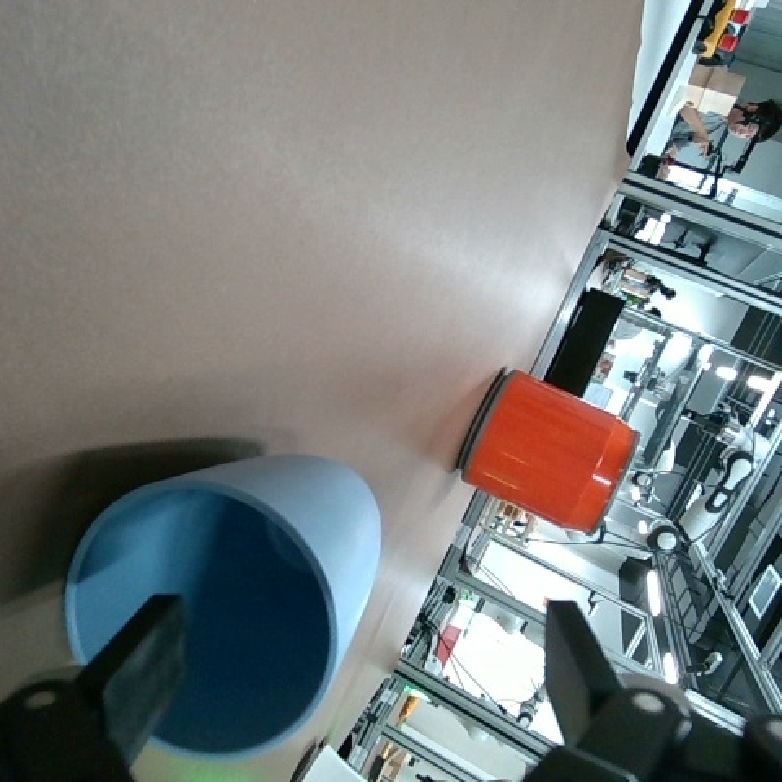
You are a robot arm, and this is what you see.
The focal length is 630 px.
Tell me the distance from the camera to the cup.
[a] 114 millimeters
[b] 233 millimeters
[b]
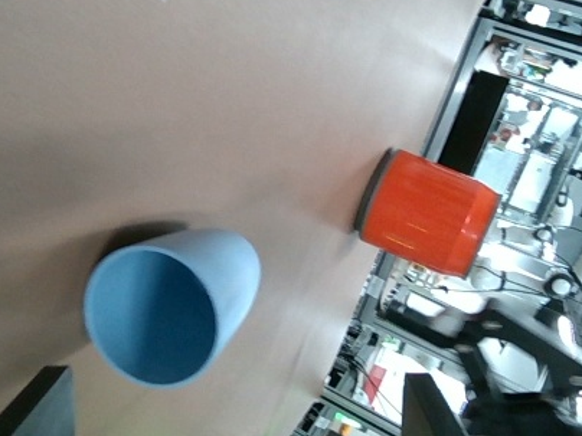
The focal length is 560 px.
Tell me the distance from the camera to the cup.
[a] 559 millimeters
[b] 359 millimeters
[b]
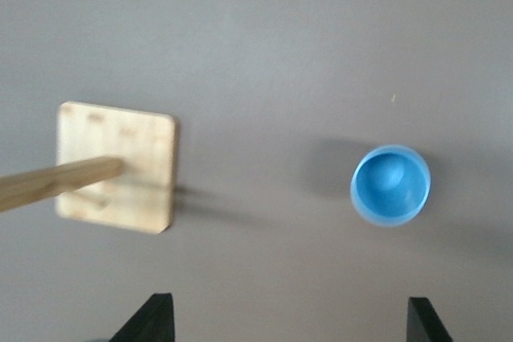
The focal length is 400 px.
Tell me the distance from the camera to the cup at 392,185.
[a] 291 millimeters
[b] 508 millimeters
[b]
